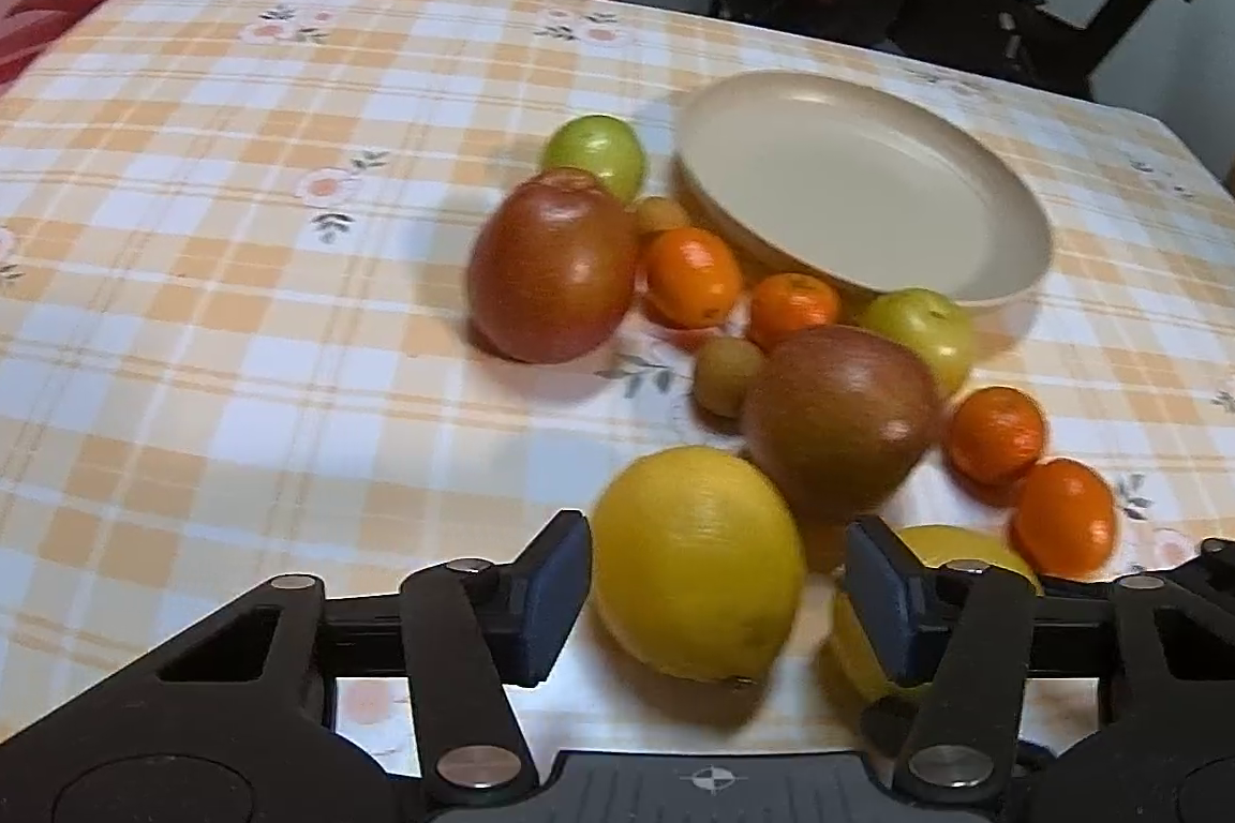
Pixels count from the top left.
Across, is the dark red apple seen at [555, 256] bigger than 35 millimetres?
yes
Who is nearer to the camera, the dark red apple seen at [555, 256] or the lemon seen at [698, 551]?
Going with the lemon.
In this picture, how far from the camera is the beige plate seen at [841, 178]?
It's 40.6 centimetres away.
